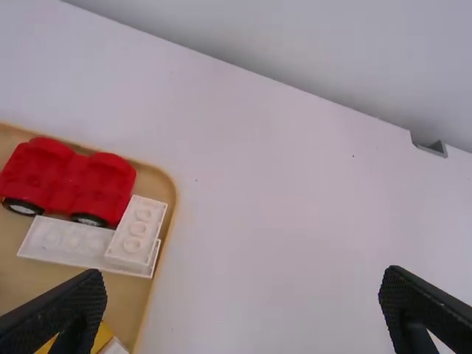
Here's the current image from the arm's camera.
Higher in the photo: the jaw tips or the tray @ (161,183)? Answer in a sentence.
In the photo, the tray @ (161,183) appears higher than the jaw tips.

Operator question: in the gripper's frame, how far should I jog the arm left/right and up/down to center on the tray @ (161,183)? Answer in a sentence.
The in-plane displacement from the gripper axis to the tray @ (161,183) amounts to 0.078m to the left and 0.051m down.

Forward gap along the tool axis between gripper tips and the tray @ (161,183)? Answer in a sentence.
Projected onto the approach axis, the distance from the fingertips to the tray @ (161,183) comes to 0.175m.

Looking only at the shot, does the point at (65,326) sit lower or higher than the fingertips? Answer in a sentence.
In the shot, the point at (65,326) appears lower than the fingertips.

